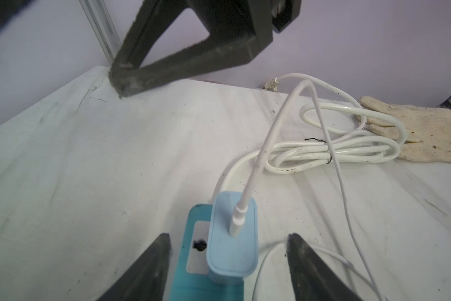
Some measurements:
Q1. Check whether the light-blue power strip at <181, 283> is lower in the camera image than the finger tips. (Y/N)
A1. Y.

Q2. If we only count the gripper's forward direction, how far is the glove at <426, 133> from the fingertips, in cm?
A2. 18 centimetres.

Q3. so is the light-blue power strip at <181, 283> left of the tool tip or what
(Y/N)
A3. Y.

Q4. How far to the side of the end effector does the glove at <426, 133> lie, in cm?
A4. 30 centimetres right.

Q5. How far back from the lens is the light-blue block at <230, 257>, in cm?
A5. 9 centimetres.

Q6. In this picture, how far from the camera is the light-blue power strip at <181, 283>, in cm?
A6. 12 centimetres.

